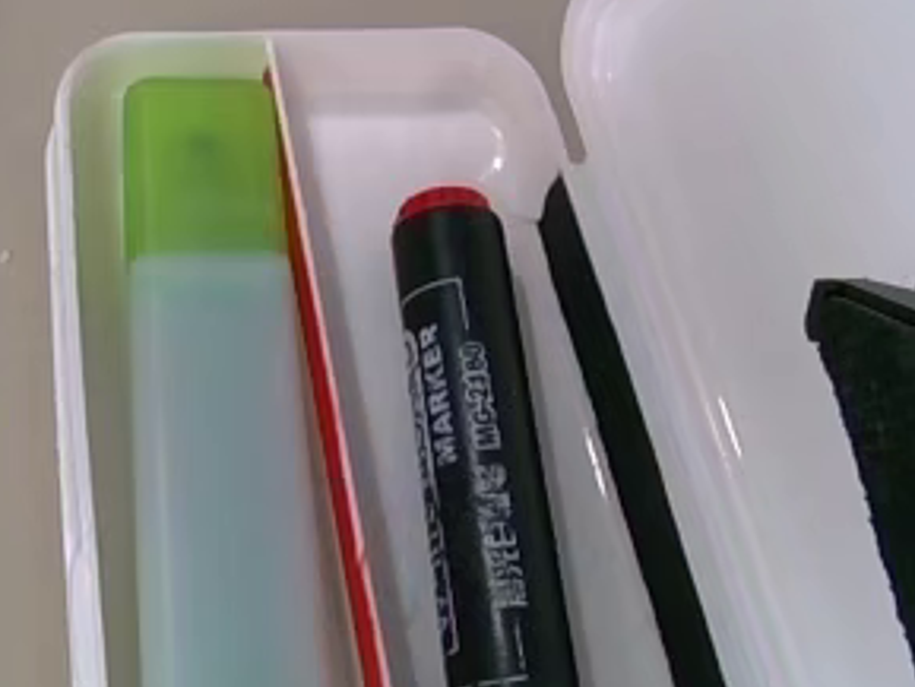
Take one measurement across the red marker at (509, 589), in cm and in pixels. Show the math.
Physical size ≈ 1.7 cm
Endpoints: (438, 600), (557, 582)
Size in pixels = √((557 − 438)² + (600 − 582)²) = 120 px
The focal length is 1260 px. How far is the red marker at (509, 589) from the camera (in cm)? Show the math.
Depth = focal length × physical size ÷ size in pixels = 1260 × 1.7 ÷ 120 = 17.9 cm
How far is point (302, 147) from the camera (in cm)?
23.0
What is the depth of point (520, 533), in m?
0.181
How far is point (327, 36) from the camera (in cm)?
23.3
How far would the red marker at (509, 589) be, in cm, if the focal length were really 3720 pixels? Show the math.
Depth = focal length × physical size ÷ size in pixels = 3720 × 1.7 ÷ 120 = 52.7 cm
